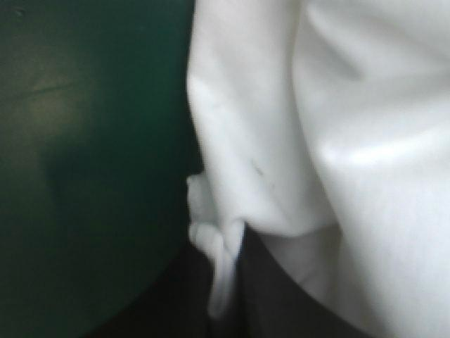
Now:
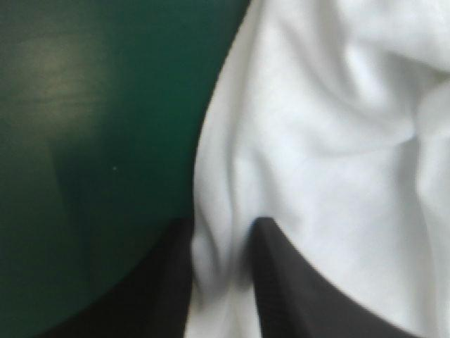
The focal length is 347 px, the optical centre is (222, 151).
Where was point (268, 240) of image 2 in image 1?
on the gripper
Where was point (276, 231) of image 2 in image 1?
on the gripper
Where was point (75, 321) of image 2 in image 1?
on the gripper
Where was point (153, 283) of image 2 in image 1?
on the gripper
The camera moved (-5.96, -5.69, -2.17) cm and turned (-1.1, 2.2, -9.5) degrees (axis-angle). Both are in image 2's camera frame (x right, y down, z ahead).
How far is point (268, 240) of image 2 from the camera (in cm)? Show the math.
In image 1: it moves with the camera, so can't triangulate
Depth by eye ≈ 9.8 cm
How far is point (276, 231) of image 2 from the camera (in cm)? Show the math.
In image 1: it moves with the camera, so can't triangulate
Depth by eye ≈ 10.5 cm
